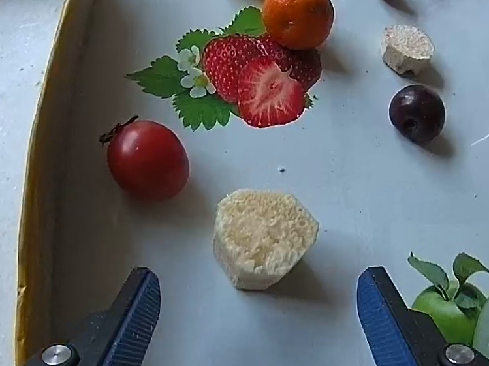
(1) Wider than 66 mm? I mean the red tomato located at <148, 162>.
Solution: no
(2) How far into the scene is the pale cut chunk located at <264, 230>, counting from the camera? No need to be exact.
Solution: 133 mm
